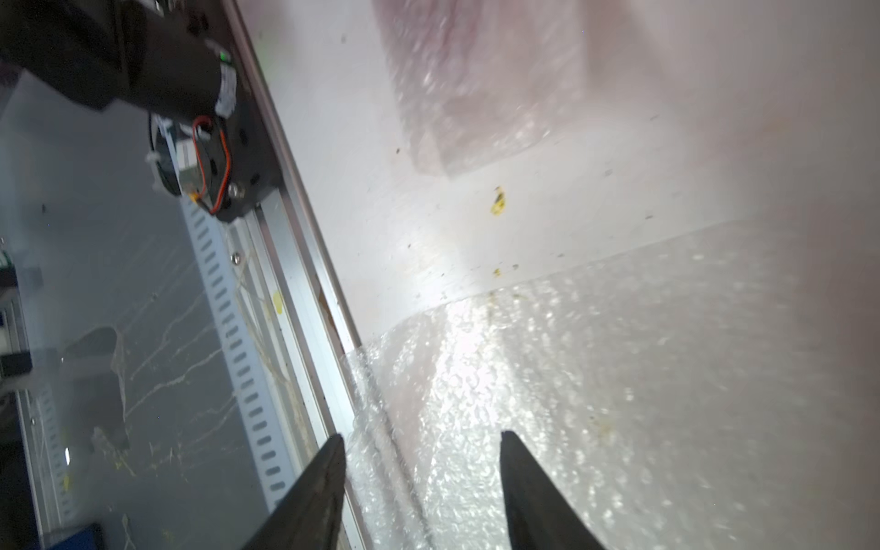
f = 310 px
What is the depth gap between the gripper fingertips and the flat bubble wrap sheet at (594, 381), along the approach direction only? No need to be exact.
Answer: Still 6 cm.
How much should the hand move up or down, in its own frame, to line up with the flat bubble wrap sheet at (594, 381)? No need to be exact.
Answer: Move 3 cm down.
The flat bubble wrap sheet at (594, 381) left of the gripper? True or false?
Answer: False
